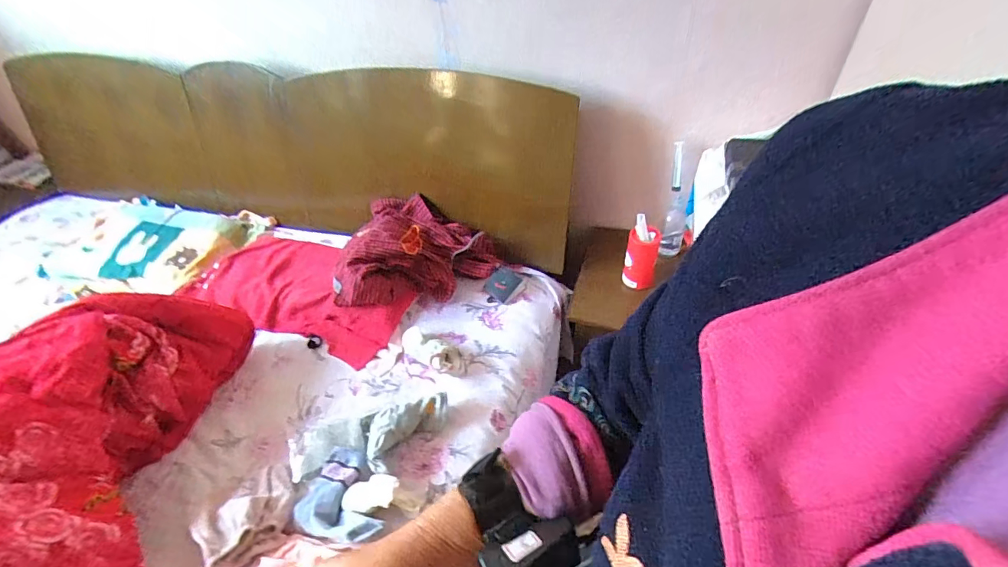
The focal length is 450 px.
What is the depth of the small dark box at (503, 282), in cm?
111.8
